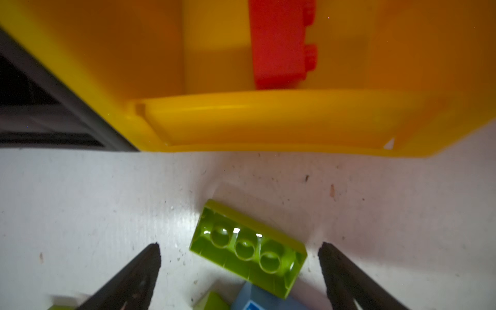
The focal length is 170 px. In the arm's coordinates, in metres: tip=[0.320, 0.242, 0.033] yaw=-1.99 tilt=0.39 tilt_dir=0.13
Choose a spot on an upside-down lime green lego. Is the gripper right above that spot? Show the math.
Upside-down lime green lego: pixel (247, 247)
Spot straight below the gripper: (239, 241)
Gap right in the image ≈ 0.003 m
Gap up in the image ≈ -0.005 m
Image right, in the arm's axes = (cos(yaw), sin(yaw)) = (cos(-1.99), sin(-1.99)) = (-0.407, -0.913)
Image up, in the arm's axes = (-sin(yaw), cos(yaw)) = (0.913, -0.407)
Move = gap right × image right + gap up × image up = 0.003 × (-0.407, -0.913) + (-0.005) × (0.913, -0.407) = (-0.006, -0.001) m
New position = tip + move = (0.320, 0.242) + (-0.006, -0.001) = (0.314, 0.241) m
Length of the move = √((-0.006)² + (-0.001)²) = 0.006 m
Lined up (within 0.02 m)? 0.006 < 0.02, so yes
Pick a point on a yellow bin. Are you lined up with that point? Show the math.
Yellow bin: pixel (268, 121)
Spot straight below the gripper: (239, 241)
Gap right in the image ≈ 0.016 m
Gap up in the image ≈ 0.065 m
Image right, in the arm's axes = (cos(yaw), sin(yaw)) = (cos(-1.99), sin(-1.99)) = (-0.407, -0.913)
Image up, in the arm's axes = (-sin(yaw), cos(yaw)) = (0.913, -0.407)
Move = gap right × image right + gap up × image up = 0.016 × (-0.407, -0.913) + 0.065 × (0.913, -0.407) = (0.053, -0.041) m
New position = tip + move = (0.320, 0.242) + (0.053, -0.041) = (0.373, 0.201) m
Length of the move = √(0.053² + (-0.041)²) = 0.067 m
Lined up (within 0.02 m)? 0.067 ≥ 0.02, so no
